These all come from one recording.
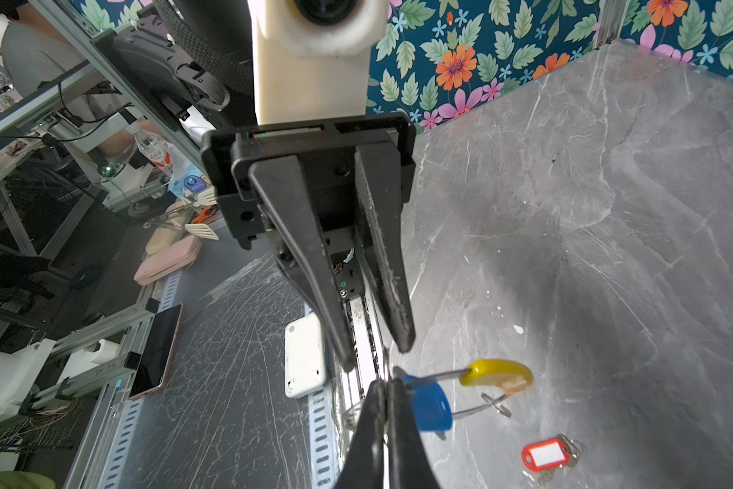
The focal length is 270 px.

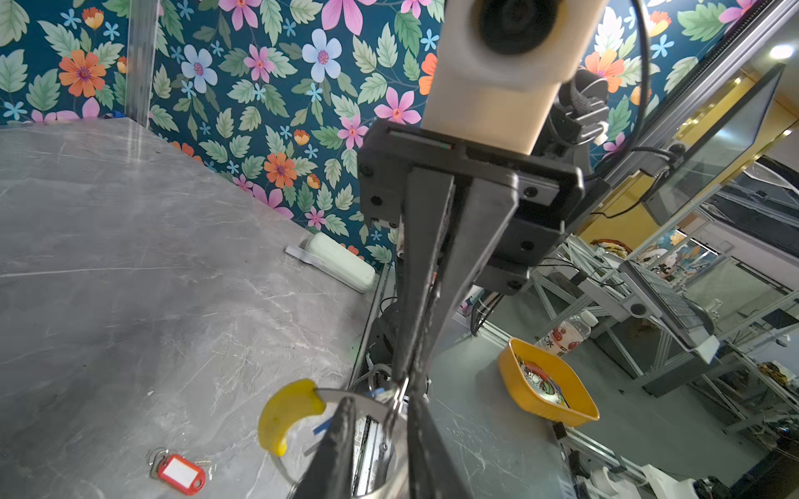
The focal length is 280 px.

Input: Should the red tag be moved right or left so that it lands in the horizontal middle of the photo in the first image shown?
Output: left
